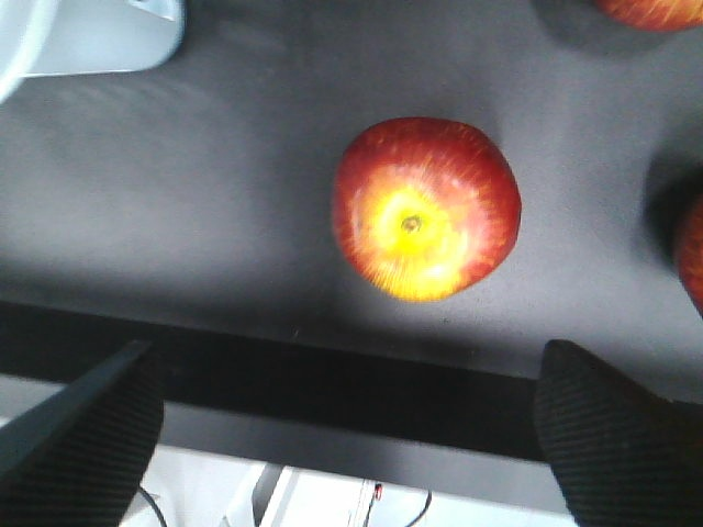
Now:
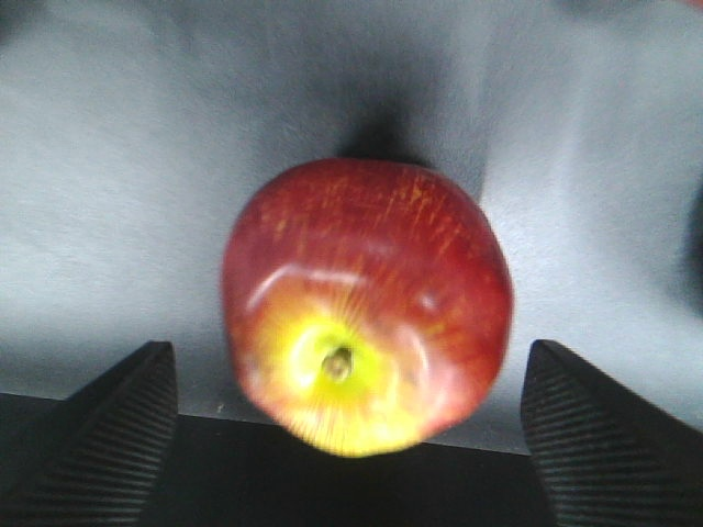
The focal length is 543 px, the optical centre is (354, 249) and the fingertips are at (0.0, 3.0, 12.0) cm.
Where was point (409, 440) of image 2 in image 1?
[452, 282]
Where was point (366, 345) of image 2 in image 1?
[430, 210]
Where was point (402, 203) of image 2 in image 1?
[454, 129]
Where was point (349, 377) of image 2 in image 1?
[418, 232]
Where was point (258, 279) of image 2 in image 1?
[365, 169]
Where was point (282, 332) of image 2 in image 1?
[379, 201]
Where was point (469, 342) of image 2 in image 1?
[494, 208]
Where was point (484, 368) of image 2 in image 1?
[503, 228]
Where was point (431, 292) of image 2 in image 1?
[472, 176]
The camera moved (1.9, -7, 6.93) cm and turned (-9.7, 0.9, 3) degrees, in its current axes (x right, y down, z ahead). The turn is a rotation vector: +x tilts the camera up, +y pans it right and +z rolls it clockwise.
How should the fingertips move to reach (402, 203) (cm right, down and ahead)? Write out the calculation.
Match in image 1: (454, 129)
Lens distortion: small
With the camera's turn undone = (454, 129) rotated by (9.7, -0.9, -3) degrees = (441, 23)
Parallax in y = 23 - 203 = -180 px
Pixels from centre = 23 - 249 = -226 px
Depth = (focal length · move down - pixels from centre · move ahead) / parallax = (543 · (-7) - (-226) · 6.93) / (-180) = (-3801 - (-1566.18)) / (-180) = -2234.82 / (-180) = 12.4 cm
Right of the camera = (x - centre x) · depth / focal length = (402 - 354) · 12.4 / 543 = 1.1 cm
Down from the camera = (y - centre y) · depth / focal length = (203 - 249) · 12.4 / 543 = -1.1 cm
Offset = (right, down, depth) - fingertips = (1.1, -1.1, 12.4) - (0.0, 3.0, 12.0) = (1.1, -4.1, 0.4) cm
Between the fingers? no
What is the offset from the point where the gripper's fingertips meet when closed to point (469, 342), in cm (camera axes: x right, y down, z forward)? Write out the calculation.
Match in image 1: (494, 208)
Lens distortion: small
With the camera's turn undone = (494, 208) rotated by (9.7, -0.9, -3) degrees = (484, 106)
Parallax in y = 106 - 342 = -236 px
Pixels from centre = 106 - 249 = -143 px
Depth = (focal length · move down - pixels from centre · move ahead) / parallax = (543 · (-7) - (-143) · 6.93) / (-236) = (-3801 - (-990.99)) / (-236) = -2810.01 / (-236) = 11.9 cm
Right of the camera = (x - centre x) · depth / focal length = (469 - 354) · 11.9 / 543 = 2.5 cm
Down from the camera = (y - centre y) · depth / focal length = (342 - 249) · 11.9 / 543 = 2.0 cm
Offset = (right, down, depth) - fingertips = (2.5, 2.0, 11.9) - (0.0, 3.0, 12.0) = (2.5, -1.0, -0.1) cm
Between the fingers? maybe
